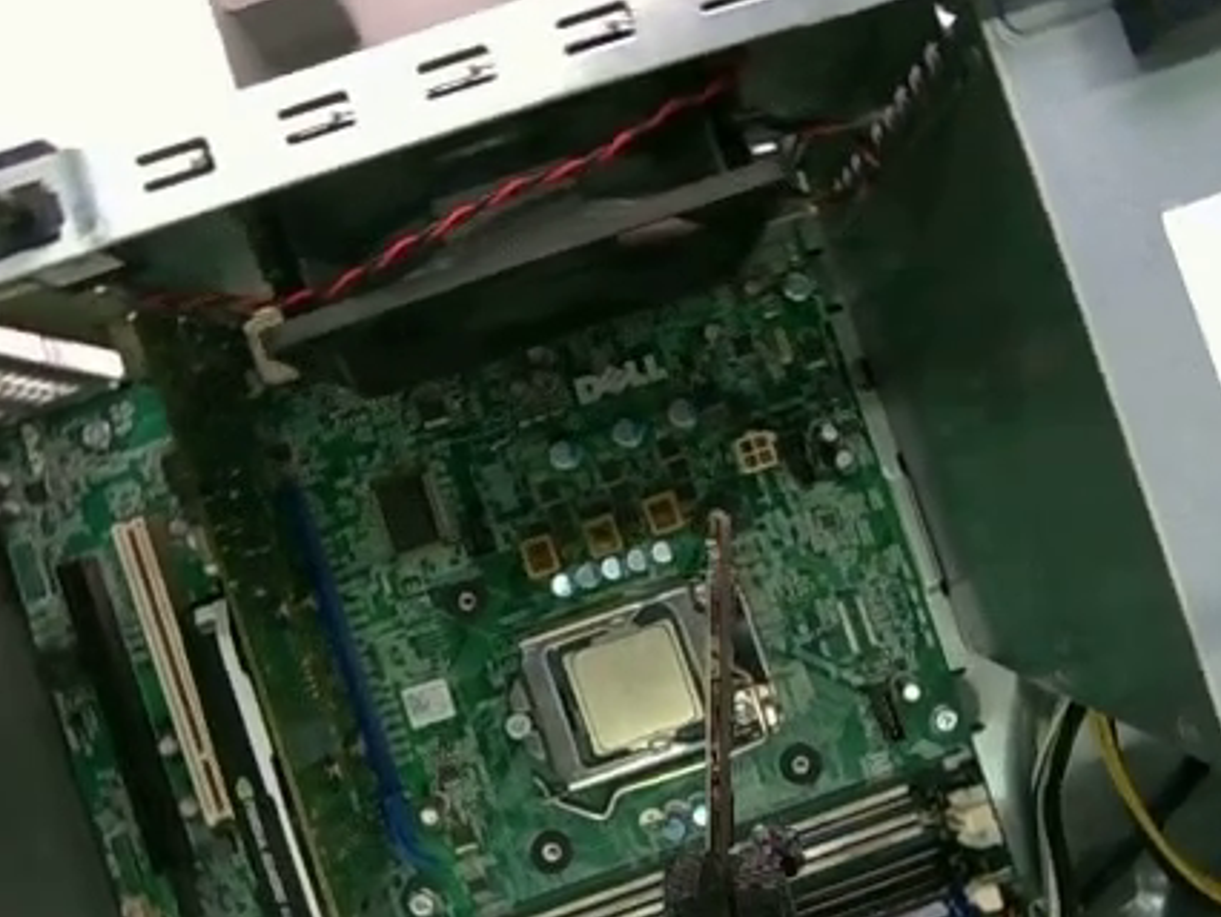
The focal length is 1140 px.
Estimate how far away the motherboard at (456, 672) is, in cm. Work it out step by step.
True span: about 25.5 cm
Opposite edges: (63, 727), (940, 605)
Span in pixels = sqrt((940 - 63)^2 + (727 - 605)^2) = 885 px
Distance from the camera = focal length * true span / span in pixels = 1140 * 25.5 / 885 = 32.8 cm
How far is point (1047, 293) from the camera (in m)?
0.20
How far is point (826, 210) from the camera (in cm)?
32.2
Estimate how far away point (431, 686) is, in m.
0.32
